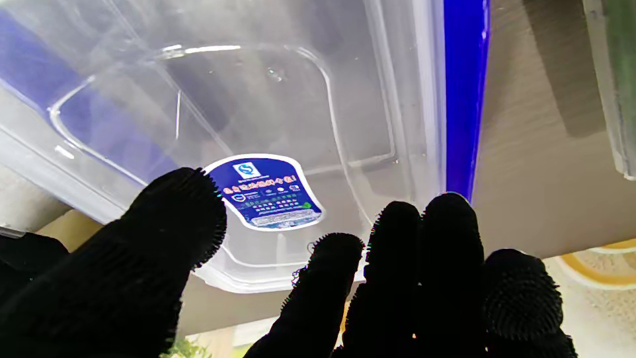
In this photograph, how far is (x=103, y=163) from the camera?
240mm

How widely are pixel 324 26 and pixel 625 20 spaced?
107 millimetres

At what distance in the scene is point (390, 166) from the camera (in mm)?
235

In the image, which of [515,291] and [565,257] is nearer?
[515,291]

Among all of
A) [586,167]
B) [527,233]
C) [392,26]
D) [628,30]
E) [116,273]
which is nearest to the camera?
[116,273]

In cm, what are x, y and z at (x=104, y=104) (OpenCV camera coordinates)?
(-11.1, -3.9, 19.9)

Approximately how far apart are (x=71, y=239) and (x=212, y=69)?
0.179 meters

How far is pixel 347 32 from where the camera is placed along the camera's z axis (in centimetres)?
15.4

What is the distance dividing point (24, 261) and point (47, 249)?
1.1 cm

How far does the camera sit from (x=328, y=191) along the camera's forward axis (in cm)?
26.2

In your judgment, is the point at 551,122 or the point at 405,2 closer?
the point at 405,2

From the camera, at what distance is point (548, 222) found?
0.311 meters

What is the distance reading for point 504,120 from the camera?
0.201 meters

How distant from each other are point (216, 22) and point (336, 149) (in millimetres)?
99

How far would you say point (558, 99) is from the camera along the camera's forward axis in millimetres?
186

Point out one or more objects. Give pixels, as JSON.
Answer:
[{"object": "blue sticker", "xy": [265, 192]}]

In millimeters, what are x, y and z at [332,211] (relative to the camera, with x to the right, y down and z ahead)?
(12, 26, 285)

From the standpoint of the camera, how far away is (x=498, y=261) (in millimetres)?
91
